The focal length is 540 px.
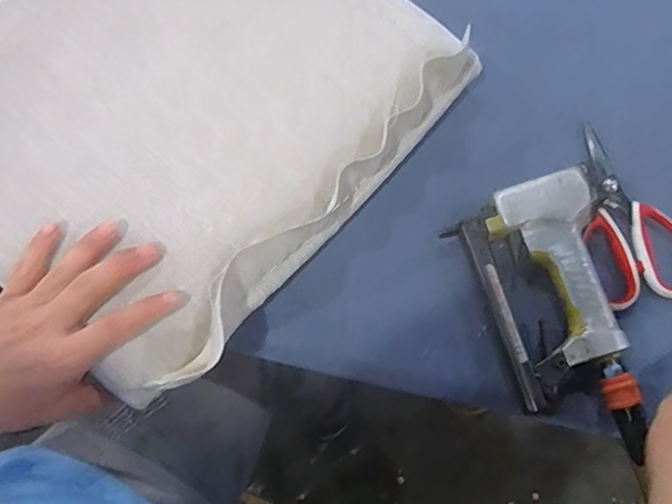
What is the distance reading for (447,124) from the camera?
21.47 inches

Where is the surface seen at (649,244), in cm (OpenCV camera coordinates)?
(28.6, -0.6, 47.7)

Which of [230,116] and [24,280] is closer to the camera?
[24,280]

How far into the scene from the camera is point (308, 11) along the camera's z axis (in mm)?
526

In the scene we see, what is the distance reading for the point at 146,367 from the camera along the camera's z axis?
42.9cm

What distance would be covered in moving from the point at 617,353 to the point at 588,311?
1.65 inches

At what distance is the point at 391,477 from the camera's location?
1.066 meters

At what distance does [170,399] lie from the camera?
0.543 meters

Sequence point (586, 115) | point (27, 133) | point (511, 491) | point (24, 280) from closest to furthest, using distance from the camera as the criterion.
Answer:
point (24, 280) < point (27, 133) < point (586, 115) < point (511, 491)

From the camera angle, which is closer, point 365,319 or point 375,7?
point 365,319

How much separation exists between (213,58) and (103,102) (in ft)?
0.337

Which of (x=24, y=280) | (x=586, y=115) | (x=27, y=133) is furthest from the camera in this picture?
(x=586, y=115)

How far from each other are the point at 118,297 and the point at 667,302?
0.470m

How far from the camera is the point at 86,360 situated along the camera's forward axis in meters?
0.407

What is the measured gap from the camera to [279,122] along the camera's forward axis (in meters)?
0.488

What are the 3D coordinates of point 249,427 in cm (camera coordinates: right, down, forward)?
(-9.4, 19.5, 57.6)

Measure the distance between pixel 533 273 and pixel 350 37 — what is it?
26.8 centimetres

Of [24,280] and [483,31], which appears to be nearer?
[24,280]

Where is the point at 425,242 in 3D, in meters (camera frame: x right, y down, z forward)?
(0.083, -0.007, 0.494)

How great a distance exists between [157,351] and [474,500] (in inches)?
33.99

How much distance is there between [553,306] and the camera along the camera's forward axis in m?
0.463

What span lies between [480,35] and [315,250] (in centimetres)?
29.7

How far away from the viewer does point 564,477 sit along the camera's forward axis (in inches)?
40.35
